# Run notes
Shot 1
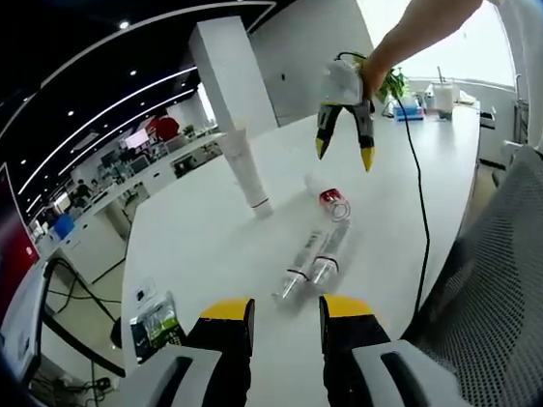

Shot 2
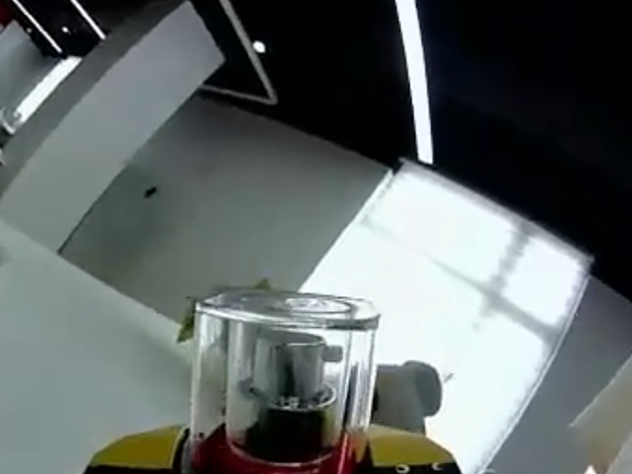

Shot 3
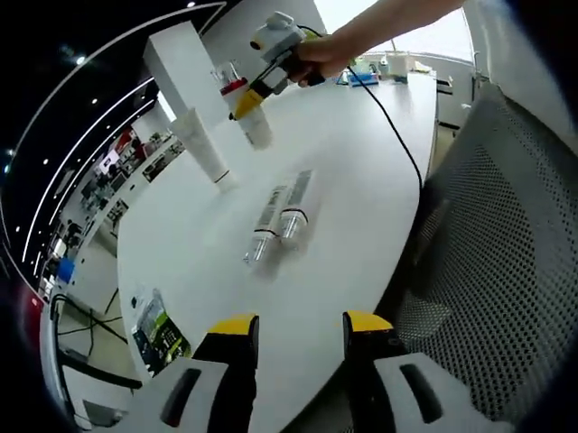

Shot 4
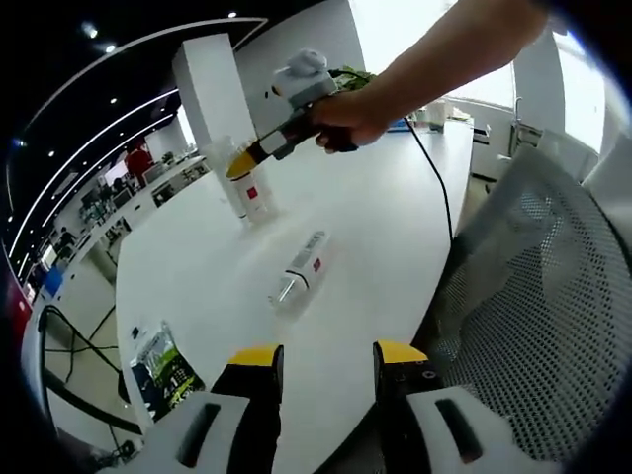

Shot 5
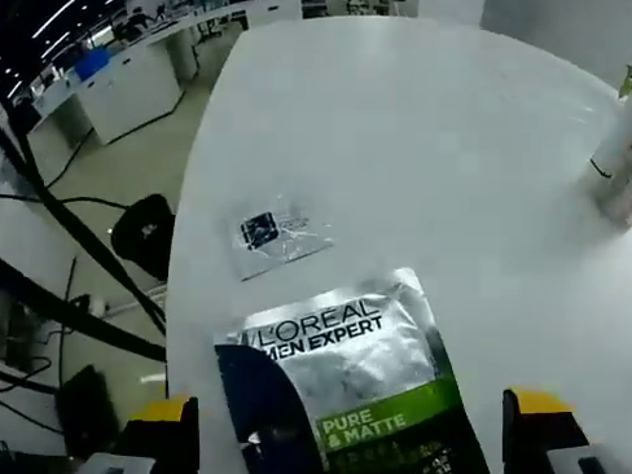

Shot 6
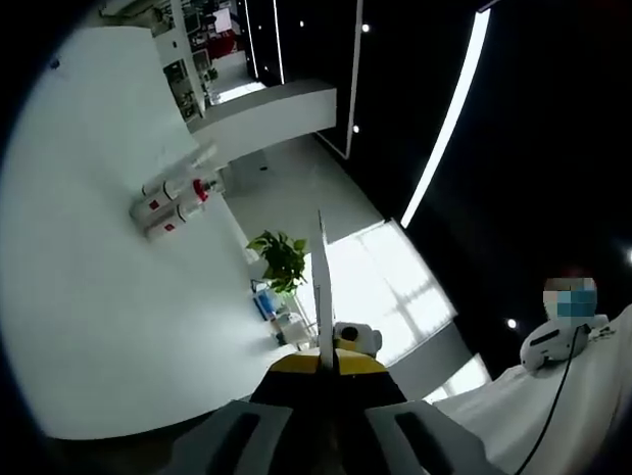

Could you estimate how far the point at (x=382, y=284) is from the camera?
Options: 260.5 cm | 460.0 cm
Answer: 260.5 cm
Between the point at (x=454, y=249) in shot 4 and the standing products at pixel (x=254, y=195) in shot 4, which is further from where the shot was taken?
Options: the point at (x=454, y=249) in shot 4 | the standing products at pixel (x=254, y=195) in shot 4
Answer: the standing products at pixel (x=254, y=195) in shot 4
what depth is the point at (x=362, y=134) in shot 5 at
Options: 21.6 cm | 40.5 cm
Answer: 21.6 cm
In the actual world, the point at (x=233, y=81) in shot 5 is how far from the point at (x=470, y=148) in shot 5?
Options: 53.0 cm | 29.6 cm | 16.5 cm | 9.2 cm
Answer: 29.6 cm
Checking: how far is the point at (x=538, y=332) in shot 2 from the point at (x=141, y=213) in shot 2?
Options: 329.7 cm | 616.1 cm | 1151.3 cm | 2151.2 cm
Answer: 329.7 cm
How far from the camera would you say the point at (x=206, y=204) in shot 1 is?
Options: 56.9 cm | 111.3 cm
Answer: 56.9 cm
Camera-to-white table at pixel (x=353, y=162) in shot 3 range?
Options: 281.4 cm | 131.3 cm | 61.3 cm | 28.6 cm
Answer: 28.6 cm
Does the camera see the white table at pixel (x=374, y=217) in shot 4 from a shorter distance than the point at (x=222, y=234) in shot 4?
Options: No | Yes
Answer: Yes
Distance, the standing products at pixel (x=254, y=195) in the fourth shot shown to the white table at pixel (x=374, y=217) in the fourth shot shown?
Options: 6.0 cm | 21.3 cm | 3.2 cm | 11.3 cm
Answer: 21.3 cm
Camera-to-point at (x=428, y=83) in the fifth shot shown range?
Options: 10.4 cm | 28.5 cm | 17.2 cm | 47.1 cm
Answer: 28.5 cm
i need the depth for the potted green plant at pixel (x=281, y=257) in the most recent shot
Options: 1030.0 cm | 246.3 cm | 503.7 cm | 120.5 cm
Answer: 120.5 cm
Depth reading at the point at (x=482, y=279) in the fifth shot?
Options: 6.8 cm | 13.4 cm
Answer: 13.4 cm
